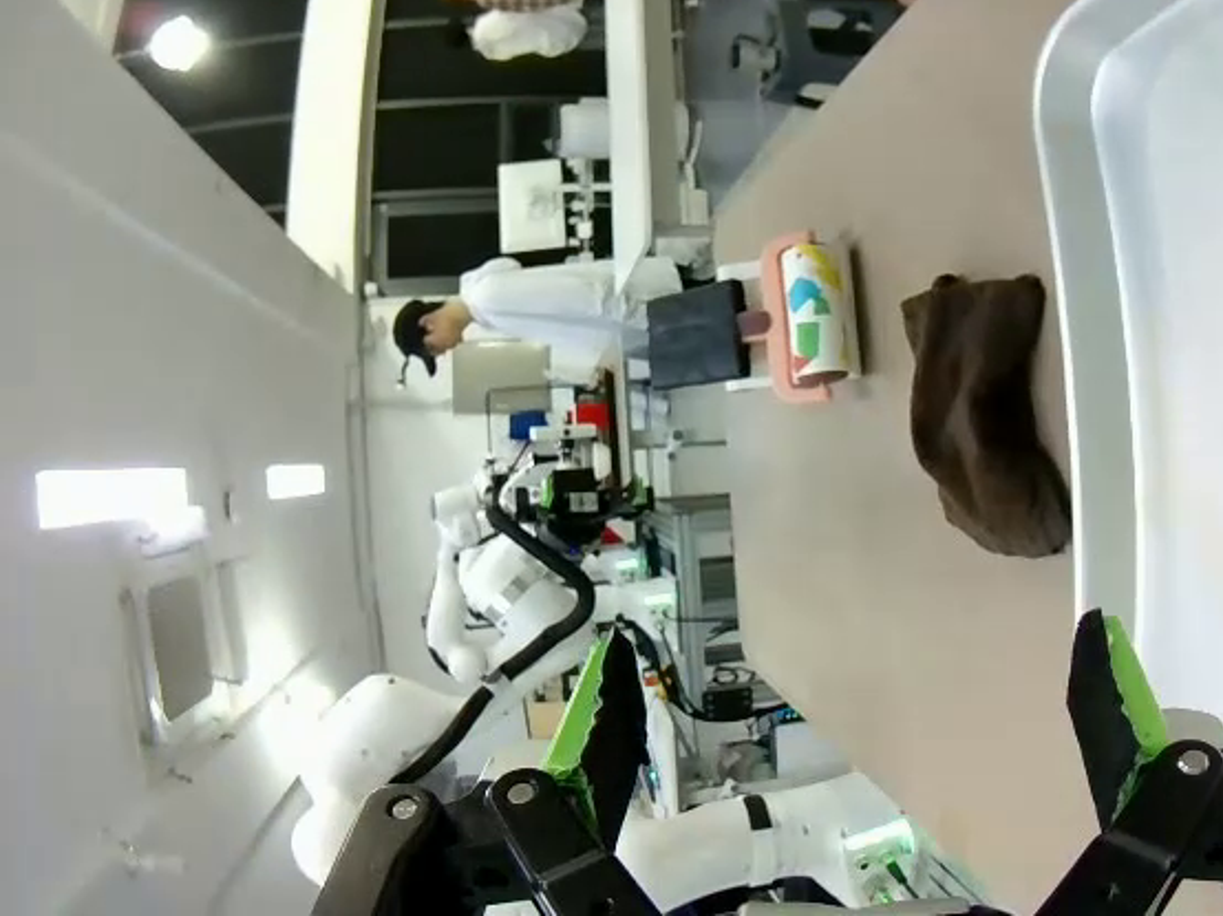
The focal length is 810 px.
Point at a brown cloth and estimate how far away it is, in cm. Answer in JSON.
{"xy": [974, 332], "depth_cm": 41.4}
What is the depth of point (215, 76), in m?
4.80
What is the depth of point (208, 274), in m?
2.98
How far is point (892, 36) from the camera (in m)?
0.52
